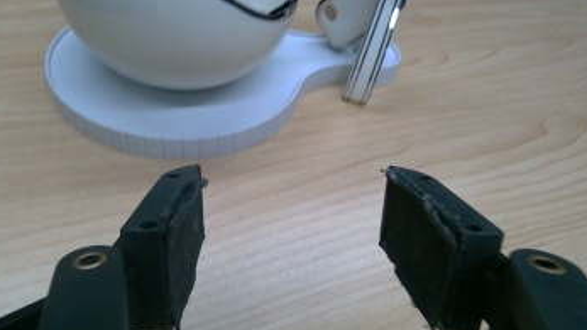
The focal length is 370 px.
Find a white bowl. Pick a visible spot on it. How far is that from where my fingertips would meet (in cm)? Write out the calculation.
Where the fingertips would meet: pixel (290, 197), depth ≈ 11.4 cm
White bowl: pixel (183, 29), depth ≈ 16.8 cm
Forward = object depth - fingertip depth = 16.8 - 11.4 = 5.4 cm
Right of the fingertips ≈ -4.4 cm
Down from the fingertips ≈ -7.3 cm
Total distance = sqrt(forward^2 + right^2 + down^2) = sqrt(5.4^2 + (-4.4)^2 + (-7.3)^2) = 10.1 cm
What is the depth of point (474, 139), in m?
0.26
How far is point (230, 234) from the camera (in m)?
0.18
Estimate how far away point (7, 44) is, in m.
0.26
